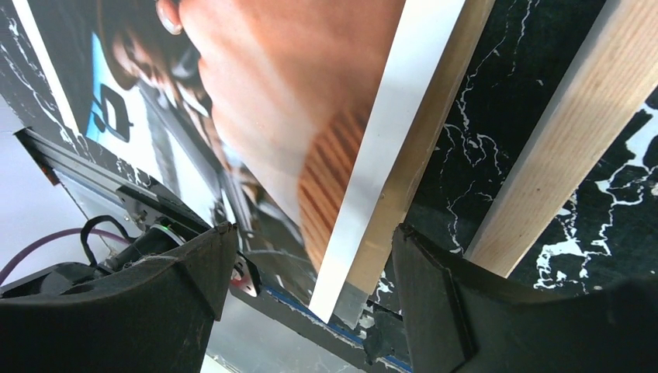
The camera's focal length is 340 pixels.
Give me the depth of pixel (86, 144).
0.355 meters
Say which is nearer to the lens: pixel (139, 356) or pixel (554, 269).
pixel (139, 356)
Distance between pixel (524, 202) and pixel (554, 269) please
0.055 meters
What's the z-distance of pixel (260, 214) from the camera?
0.219 meters
Tell me the distance from the camera to pixel (504, 120).
0.118 meters
how much behind pixel (524, 202) is pixel (73, 135)
0.249 meters
What's the length of the vector from pixel (260, 214) to pixel (86, 144)?
0.261 meters
